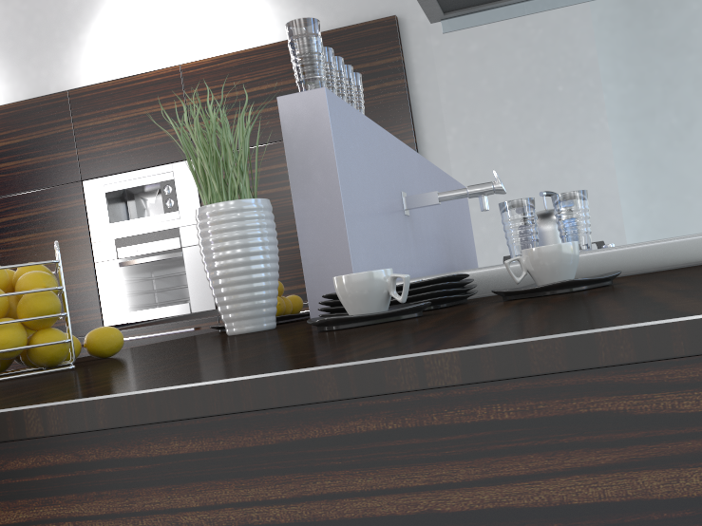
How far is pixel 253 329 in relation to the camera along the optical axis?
1570 mm

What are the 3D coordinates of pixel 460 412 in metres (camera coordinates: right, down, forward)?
(0.06, 0.09, 0.48)

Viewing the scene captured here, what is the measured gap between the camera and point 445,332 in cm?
64

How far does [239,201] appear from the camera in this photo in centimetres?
156

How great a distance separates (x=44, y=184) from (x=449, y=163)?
2670 mm

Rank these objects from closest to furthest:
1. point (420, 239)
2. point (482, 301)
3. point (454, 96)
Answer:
point (482, 301) < point (420, 239) < point (454, 96)

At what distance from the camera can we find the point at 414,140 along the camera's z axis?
196 inches

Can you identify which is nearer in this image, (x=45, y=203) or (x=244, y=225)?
(x=244, y=225)

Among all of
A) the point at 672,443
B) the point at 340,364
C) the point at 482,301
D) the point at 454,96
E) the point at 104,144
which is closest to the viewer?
the point at 672,443

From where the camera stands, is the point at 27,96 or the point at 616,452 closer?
the point at 616,452

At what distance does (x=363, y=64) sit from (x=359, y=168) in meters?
3.39

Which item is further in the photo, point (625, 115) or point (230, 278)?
point (625, 115)

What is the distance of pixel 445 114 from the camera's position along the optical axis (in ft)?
16.4

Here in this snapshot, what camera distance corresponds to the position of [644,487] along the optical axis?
0.45m

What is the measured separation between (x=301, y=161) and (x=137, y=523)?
1.17 m

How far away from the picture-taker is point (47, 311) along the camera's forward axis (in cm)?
108

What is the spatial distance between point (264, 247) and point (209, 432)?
1062 millimetres

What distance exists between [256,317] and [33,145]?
4.57 m

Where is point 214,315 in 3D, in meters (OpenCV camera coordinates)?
(-0.86, 0.33, 5.32)

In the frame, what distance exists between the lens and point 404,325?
884 mm

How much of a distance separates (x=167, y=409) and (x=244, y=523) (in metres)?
0.08

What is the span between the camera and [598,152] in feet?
15.6

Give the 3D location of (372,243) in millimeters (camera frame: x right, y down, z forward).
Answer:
(47, -42, 1816)
